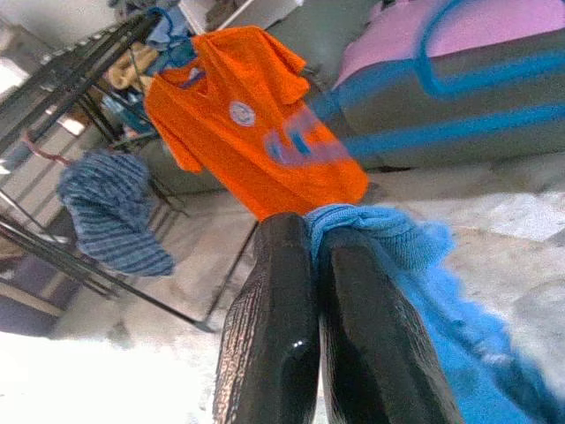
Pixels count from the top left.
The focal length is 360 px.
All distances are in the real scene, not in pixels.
Prompt: How far off is the spot at pixel (x=350, y=279) from the spot at pixel (x=268, y=279)? Use a full sentence.
Response: The segment joining the spot at pixel (x=268, y=279) and the spot at pixel (x=350, y=279) has a length of 0.016m.

Prompt: i need the depth for the spot at pixel (x=403, y=332)
Use a full sentence.
Response: From where the picture was taken, the spot at pixel (x=403, y=332) is about 0.060m away.

Prompt: Camera-wise, the spot at pixel (x=367, y=50) or the spot at pixel (x=350, y=279), which is closer? Use a full sentence.
Response: Of the two, the spot at pixel (x=367, y=50) and the spot at pixel (x=350, y=279), the one nearest the camera is the spot at pixel (x=350, y=279).

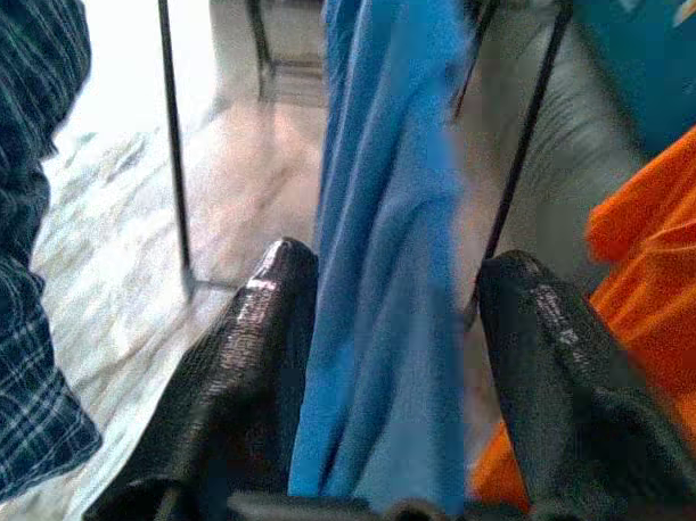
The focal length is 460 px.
Prompt: How far off is the spot at pixel (x=173, y=101) from the spot at pixel (x=344, y=234)? Use a full sentence.
Response: The segment joining the spot at pixel (x=344, y=234) and the spot at pixel (x=173, y=101) has a length of 0.682m.

Prompt: i need the depth for the spot at pixel (x=344, y=234)
Use a full sentence.
Response: From where the picture was taken, the spot at pixel (x=344, y=234) is about 0.132m away.

Prompt: Camera-wise, the spot at pixel (x=170, y=307) or the spot at pixel (x=172, y=102), which is closer? Use a full sentence.
Response: Of the two, the spot at pixel (x=170, y=307) and the spot at pixel (x=172, y=102), the one nearest the camera is the spot at pixel (x=172, y=102).

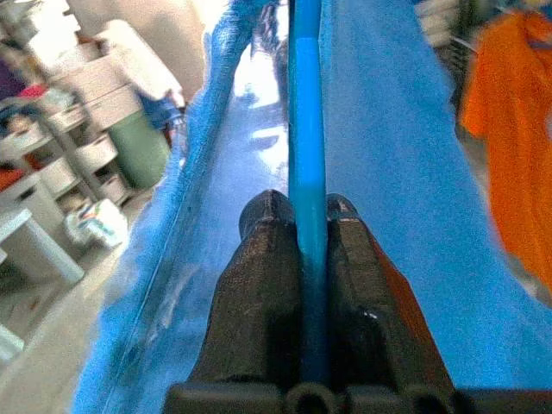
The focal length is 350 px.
Prompt: How far off is the spot at pixel (x=513, y=93) from the spot at pixel (x=317, y=192)? Use a full sentence.
Response: The segment joining the spot at pixel (x=317, y=192) and the spot at pixel (x=513, y=93) has a length of 0.832m.

Prompt: i need the depth for the spot at pixel (x=513, y=93)
Use a full sentence.
Response: From where the picture was taken, the spot at pixel (x=513, y=93) is about 0.723m away.

Prompt: Camera-wise, the spot at pixel (x=482, y=40) or the spot at pixel (x=243, y=210), which is closer? Use a full sentence.
Response: Of the two, the spot at pixel (x=482, y=40) and the spot at pixel (x=243, y=210), the one nearest the camera is the spot at pixel (x=243, y=210).

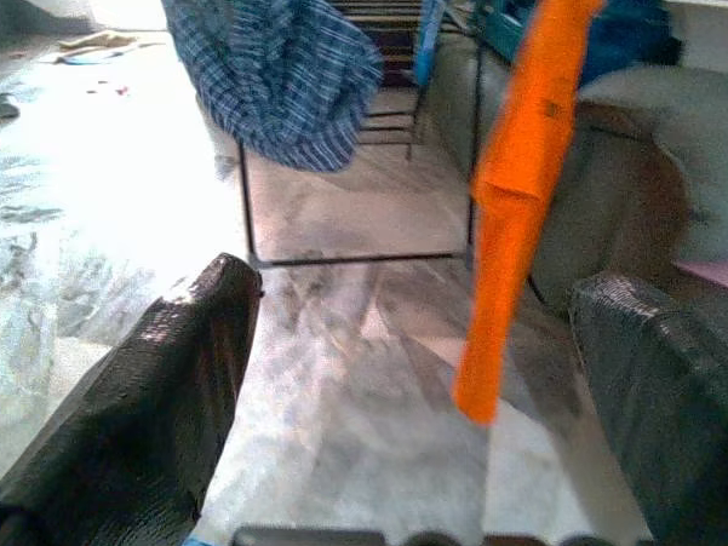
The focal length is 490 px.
Prompt: How far off is the spot at pixel (x=700, y=280) from the spot at pixel (x=350, y=444)? Use a full sentence.
Response: The segment joining the spot at pixel (x=350, y=444) and the spot at pixel (x=700, y=280) has a length of 0.592m.

Prompt: i need the depth for the spot at pixel (x=700, y=280)
Use a full sentence.
Response: From where the picture was taken, the spot at pixel (x=700, y=280) is about 0.608m away.

Prompt: Camera-wise, the spot at pixel (x=406, y=417) or the spot at pixel (x=313, y=69), which is closer? Use a full sentence.
Response: Of the two, the spot at pixel (x=406, y=417) and the spot at pixel (x=313, y=69), the one nearest the camera is the spot at pixel (x=313, y=69).

